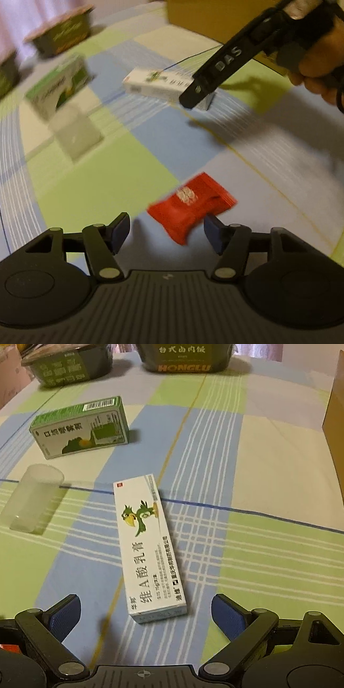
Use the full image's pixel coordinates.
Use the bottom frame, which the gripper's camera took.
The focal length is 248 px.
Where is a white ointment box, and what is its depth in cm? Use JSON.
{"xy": [149, 547], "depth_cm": 18.4}
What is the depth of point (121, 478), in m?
0.26
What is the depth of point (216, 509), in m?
0.22
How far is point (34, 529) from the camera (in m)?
0.24
